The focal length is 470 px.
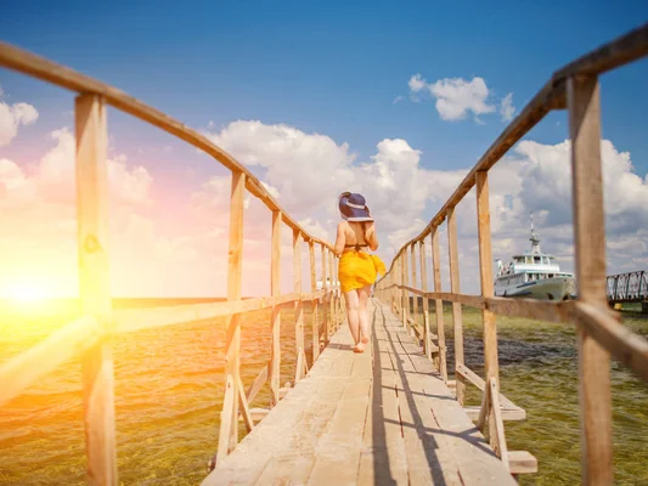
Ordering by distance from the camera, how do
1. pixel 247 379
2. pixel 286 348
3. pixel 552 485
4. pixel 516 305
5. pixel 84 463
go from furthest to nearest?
pixel 286 348 > pixel 247 379 > pixel 84 463 > pixel 552 485 > pixel 516 305

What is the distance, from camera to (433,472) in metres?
2.30

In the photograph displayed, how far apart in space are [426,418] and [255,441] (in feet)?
3.99

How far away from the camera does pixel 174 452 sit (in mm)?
5583

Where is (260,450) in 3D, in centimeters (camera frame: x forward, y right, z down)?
(262, -35, 116)

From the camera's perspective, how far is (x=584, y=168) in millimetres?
1402

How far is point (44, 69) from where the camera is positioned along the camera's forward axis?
1.24 m

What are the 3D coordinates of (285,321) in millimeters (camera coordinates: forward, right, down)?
(33987, -2827, 5677)

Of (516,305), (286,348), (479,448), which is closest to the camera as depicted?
(516,305)

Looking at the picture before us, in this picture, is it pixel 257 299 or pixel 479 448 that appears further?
pixel 257 299

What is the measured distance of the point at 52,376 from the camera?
12254 millimetres

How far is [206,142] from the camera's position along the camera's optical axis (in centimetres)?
238

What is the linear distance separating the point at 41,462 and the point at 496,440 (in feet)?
17.7

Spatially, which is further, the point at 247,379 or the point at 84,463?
the point at 247,379

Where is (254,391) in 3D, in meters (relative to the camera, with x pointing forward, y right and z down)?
(3.78, -0.56, 1.20)

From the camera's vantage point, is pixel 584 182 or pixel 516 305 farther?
pixel 516 305

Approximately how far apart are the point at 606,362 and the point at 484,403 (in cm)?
172

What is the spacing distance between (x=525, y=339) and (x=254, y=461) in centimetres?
1809

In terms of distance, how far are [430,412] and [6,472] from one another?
4954 millimetres

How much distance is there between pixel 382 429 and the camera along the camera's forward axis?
9.94 feet

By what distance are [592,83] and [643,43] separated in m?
0.36

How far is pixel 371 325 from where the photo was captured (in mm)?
11271

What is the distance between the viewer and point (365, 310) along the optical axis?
5.93 m
